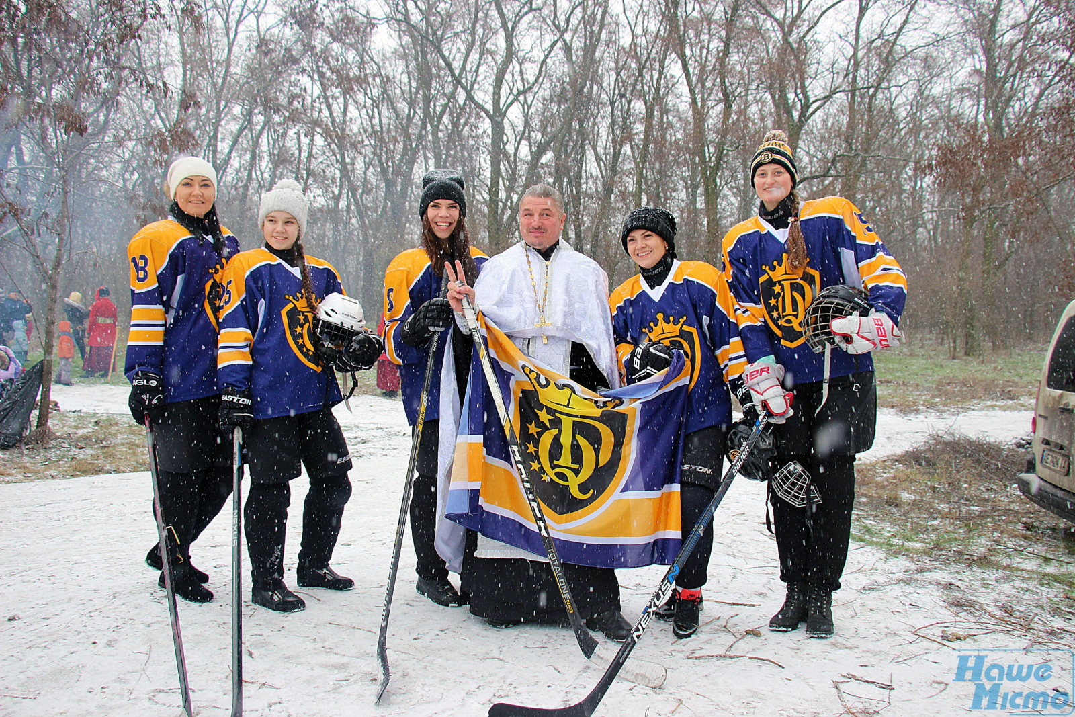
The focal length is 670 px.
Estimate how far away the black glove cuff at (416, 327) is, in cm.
311.5
